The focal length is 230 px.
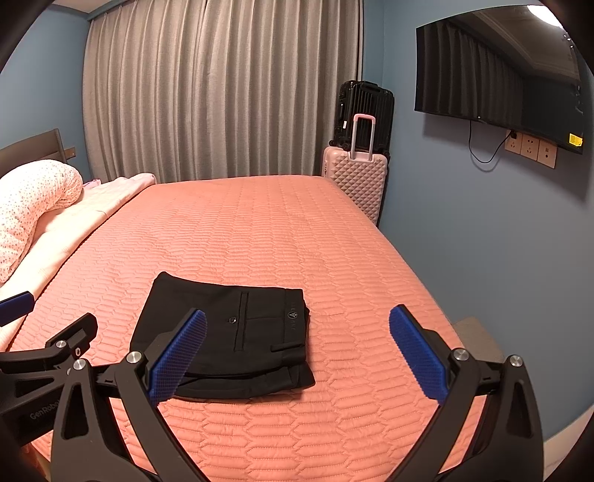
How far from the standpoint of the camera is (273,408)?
263mm

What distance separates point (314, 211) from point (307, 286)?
425 millimetres

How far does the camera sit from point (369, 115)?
1.268 metres

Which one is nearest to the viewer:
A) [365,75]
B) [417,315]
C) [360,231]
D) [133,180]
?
[417,315]

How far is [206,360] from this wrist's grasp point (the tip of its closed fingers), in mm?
267

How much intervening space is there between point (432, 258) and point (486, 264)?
38.9cm

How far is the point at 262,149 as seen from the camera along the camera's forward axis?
1.631 metres

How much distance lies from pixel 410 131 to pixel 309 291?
1228 millimetres

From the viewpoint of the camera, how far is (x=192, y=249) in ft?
2.001

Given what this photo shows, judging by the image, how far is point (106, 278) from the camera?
1.502ft

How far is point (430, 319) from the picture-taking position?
41.8cm

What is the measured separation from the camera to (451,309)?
2.978 feet

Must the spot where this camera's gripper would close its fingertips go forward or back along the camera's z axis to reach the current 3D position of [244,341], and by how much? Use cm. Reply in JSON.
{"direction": "forward", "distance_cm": 20.5}

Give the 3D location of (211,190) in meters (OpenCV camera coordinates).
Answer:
(-0.419, -0.250, 1.055)

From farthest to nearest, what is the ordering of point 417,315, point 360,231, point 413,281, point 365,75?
point 365,75
point 360,231
point 413,281
point 417,315

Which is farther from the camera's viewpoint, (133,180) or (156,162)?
(156,162)

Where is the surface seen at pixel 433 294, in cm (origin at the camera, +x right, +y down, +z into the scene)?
(75.0, 29.1, 105.3)

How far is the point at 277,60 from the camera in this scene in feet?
4.180

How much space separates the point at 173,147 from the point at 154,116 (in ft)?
1.064

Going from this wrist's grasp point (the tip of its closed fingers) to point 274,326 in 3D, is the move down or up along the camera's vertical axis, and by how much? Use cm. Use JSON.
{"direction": "down", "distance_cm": 10.4}

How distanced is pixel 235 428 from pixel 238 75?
6.048 feet

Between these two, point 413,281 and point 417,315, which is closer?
point 417,315

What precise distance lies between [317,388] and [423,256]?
1.117 meters

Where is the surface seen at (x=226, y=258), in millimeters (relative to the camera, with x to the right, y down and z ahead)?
(-184, 46, 585)

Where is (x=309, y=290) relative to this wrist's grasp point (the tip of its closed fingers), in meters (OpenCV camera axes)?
(0.028, 0.072, 0.368)

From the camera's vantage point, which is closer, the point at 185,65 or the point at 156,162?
the point at 185,65

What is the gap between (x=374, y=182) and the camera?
1479 millimetres
